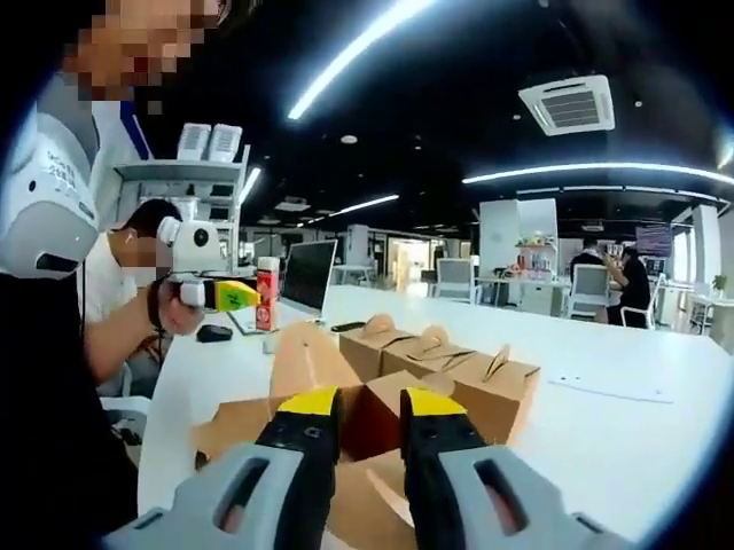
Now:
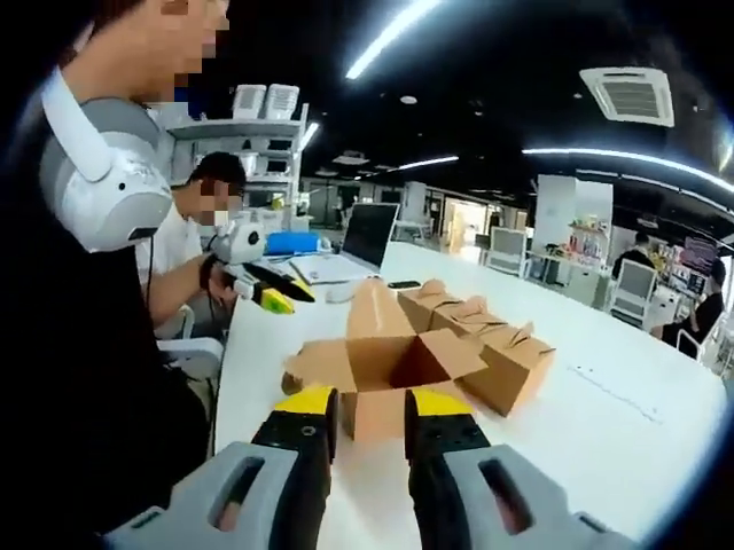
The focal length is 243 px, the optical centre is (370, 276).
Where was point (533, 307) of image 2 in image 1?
[496, 328]
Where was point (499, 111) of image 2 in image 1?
[438, 144]
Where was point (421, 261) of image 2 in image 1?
[366, 301]
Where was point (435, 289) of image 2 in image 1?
[382, 325]
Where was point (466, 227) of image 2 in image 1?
[410, 265]
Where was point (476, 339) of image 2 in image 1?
[443, 377]
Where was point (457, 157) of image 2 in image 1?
[397, 195]
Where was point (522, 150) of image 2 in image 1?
[463, 180]
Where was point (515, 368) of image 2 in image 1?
[500, 402]
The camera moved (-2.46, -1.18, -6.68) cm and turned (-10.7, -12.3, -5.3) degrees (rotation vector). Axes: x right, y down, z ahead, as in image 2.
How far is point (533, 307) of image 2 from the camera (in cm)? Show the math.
Same point in image 1: (496, 328)
Lens distortion: too large to triangulate
Depth by eye ≈ 65.7 cm
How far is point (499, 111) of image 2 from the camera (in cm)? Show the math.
Same point in image 1: (438, 144)
Lens distortion: too large to triangulate
Depth by eye ≈ 232.3 cm
